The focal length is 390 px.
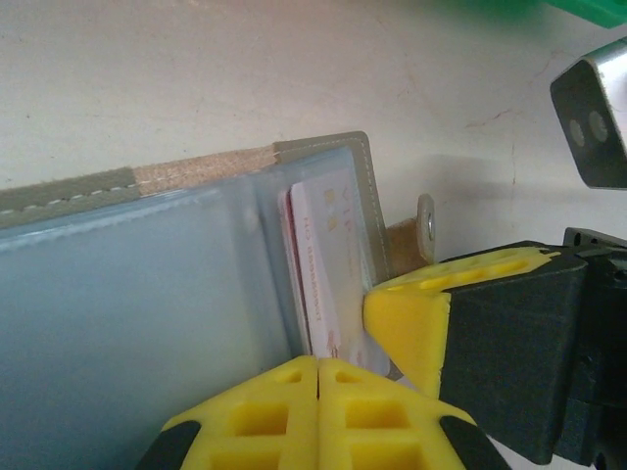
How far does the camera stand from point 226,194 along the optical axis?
0.121 metres

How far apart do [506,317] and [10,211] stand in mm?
135

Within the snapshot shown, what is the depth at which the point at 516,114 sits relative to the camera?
0.195m

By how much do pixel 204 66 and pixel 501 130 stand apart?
0.145 m

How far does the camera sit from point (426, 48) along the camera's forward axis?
0.163 meters

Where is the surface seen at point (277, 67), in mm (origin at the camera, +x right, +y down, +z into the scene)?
(-12, -57, 130)

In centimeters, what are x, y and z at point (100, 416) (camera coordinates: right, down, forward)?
(-5.7, 4.9, 10.3)

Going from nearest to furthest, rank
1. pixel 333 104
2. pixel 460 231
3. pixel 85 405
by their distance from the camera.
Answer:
pixel 85 405 → pixel 333 104 → pixel 460 231

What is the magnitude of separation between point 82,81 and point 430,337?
12.2 centimetres

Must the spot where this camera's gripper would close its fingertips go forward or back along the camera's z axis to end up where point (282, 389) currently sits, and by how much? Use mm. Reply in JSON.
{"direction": "back", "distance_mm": 19}

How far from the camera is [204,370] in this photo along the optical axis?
0.117m

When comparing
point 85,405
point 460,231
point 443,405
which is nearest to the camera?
point 443,405

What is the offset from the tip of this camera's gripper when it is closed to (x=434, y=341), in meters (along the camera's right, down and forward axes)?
(0.035, -0.003, 0.022)

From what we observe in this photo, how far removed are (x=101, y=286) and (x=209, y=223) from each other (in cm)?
3.4

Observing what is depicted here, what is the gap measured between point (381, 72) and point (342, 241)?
0.070 metres

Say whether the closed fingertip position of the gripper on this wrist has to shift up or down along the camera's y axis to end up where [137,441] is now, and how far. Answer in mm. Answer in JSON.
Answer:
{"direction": "down", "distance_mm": 23}

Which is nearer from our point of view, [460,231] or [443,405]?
[443,405]

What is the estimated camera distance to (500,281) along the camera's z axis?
0.108 metres

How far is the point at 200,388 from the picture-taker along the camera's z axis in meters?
0.117

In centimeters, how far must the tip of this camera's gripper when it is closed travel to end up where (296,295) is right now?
3.5

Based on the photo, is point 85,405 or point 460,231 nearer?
point 85,405

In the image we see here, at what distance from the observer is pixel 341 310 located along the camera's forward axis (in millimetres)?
134

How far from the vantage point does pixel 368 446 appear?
0.190 feet

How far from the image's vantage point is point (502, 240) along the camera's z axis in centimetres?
19.4

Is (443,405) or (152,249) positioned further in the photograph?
(152,249)

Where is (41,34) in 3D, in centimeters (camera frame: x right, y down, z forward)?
(-7.0, -5.1, 9.8)
